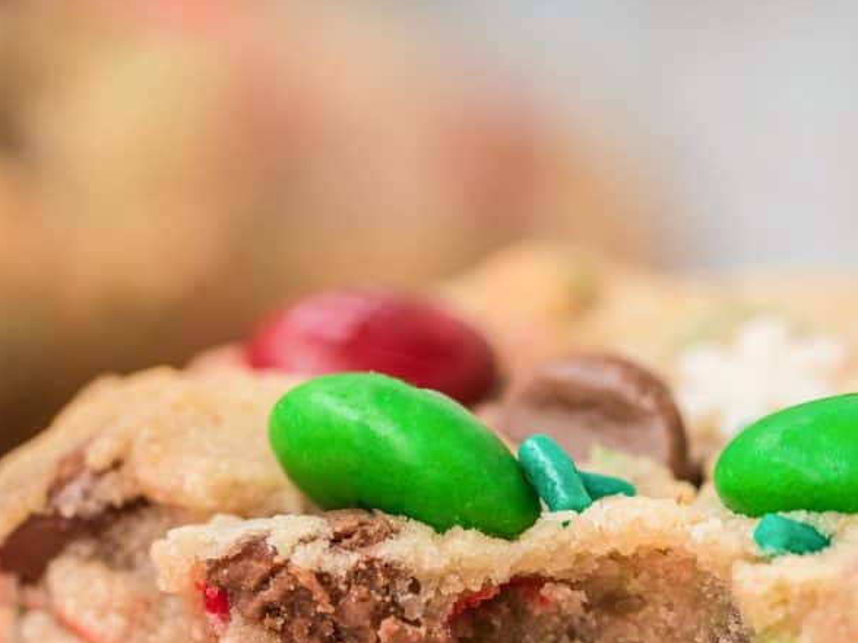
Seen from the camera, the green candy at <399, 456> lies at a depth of 14.4 centimetres.
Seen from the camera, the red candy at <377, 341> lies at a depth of 16.7 centimetres.
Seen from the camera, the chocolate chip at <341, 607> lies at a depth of 14.3 centimetres.
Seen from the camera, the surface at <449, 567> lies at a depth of 14.3 centimetres.
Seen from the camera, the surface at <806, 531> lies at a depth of 14.0 centimetres.
